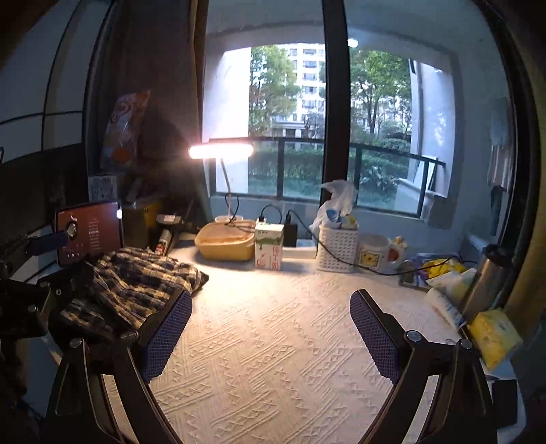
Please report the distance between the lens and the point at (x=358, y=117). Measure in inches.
73.9in
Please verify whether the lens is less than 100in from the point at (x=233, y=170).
yes
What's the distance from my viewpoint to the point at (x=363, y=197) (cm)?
199.4cm
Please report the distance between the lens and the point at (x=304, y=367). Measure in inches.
10.5in
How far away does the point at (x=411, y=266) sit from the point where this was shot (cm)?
43.4cm
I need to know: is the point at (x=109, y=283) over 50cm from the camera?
no
